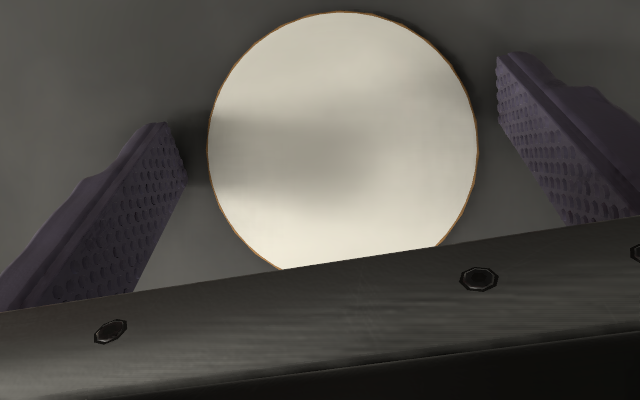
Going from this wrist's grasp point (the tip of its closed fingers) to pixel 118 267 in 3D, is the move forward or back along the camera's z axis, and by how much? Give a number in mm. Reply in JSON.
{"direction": "back", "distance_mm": 46}

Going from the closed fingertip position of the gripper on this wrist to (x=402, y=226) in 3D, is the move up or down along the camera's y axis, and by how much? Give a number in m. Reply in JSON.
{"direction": "down", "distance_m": 0.036}

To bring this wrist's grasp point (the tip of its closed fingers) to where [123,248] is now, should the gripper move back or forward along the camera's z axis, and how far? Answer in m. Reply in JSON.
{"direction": "back", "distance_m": 0.042}

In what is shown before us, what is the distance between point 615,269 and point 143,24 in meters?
0.177

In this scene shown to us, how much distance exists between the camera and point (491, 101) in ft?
0.597

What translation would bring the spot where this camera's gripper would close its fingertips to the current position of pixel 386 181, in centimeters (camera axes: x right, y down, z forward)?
(1.9, 2.0, 0.1)

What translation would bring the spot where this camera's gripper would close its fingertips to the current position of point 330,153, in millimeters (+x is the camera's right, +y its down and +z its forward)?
(0, 10, 2)

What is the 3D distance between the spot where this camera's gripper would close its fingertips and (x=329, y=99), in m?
0.008

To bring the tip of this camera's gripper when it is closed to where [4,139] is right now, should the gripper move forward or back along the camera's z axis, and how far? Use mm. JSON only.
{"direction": "forward", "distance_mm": 20}

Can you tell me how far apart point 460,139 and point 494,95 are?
19mm

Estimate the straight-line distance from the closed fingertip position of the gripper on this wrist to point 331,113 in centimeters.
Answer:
0.3

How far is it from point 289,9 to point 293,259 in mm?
87

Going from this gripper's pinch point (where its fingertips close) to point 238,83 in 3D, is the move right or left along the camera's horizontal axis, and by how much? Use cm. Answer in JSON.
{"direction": "left", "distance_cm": 3.2}

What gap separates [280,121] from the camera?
18.7cm

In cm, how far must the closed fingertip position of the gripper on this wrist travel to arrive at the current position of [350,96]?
1.1

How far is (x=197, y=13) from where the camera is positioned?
0.624 ft

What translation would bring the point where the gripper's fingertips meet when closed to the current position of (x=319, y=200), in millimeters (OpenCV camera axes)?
(-4, 27, 4)

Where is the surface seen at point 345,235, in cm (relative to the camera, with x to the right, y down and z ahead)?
(0.9, 1.2, 18.8)

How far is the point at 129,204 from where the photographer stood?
149mm

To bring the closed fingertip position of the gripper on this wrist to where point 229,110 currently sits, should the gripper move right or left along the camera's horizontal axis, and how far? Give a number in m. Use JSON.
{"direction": "left", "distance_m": 0.036}
